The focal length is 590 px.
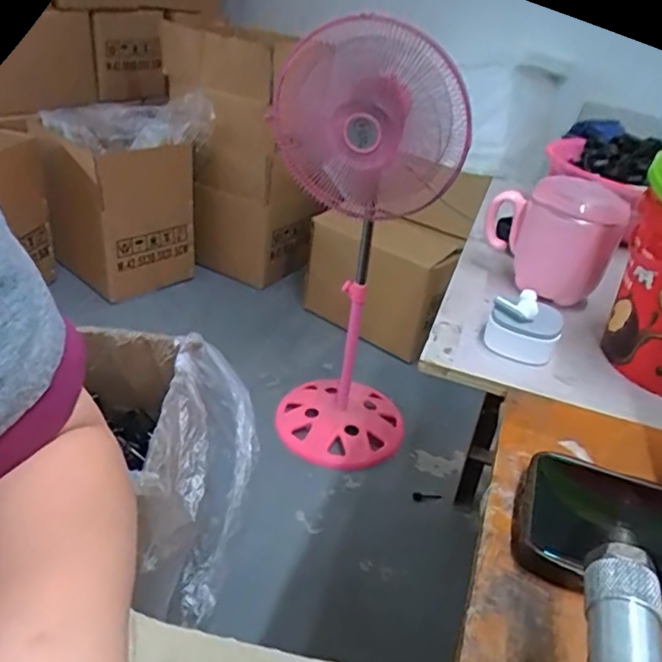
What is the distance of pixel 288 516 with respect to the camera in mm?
1188

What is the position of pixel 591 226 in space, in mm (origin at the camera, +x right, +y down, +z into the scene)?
(203, -82, 463)

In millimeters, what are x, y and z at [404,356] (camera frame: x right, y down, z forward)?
(205, 71, 1656)

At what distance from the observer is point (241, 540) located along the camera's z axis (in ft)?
4.00

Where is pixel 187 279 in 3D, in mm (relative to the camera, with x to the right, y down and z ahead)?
(-467, -167, 1930)

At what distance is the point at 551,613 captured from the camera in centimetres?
26.7

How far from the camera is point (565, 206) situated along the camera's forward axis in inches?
18.56

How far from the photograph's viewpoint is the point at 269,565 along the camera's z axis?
1177 mm

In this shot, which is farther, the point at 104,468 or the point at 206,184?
the point at 206,184

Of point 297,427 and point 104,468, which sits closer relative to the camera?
point 104,468

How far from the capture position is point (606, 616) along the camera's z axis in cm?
19.2

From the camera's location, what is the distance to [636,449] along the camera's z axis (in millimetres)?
365

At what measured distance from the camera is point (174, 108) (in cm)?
177.8

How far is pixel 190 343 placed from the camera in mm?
862

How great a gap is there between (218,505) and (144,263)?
117.3 cm

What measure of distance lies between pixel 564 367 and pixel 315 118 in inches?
28.72

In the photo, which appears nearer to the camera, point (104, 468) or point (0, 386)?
point (0, 386)

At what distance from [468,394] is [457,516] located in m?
0.33

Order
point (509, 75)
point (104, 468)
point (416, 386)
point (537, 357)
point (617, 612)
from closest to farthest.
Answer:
point (617, 612), point (104, 468), point (537, 357), point (509, 75), point (416, 386)

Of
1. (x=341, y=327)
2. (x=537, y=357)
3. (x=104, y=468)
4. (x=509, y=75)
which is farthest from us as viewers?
(x=341, y=327)

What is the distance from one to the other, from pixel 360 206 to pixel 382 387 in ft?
2.15

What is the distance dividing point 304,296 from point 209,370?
102.1 cm
